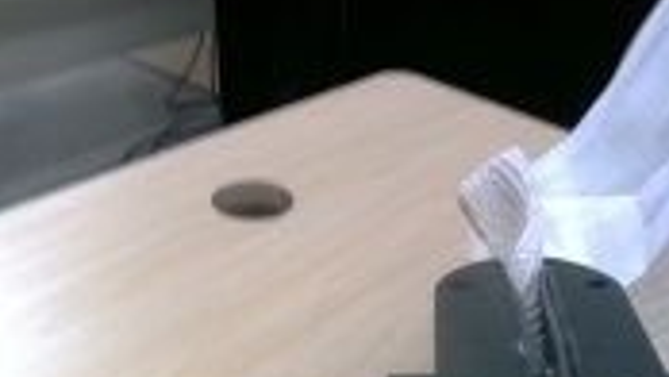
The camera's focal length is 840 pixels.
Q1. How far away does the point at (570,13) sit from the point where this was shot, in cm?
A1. 121

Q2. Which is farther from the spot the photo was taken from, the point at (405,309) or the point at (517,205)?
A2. point at (405,309)

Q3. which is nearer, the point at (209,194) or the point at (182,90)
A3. point at (209,194)

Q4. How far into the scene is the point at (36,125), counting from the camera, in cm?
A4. 196

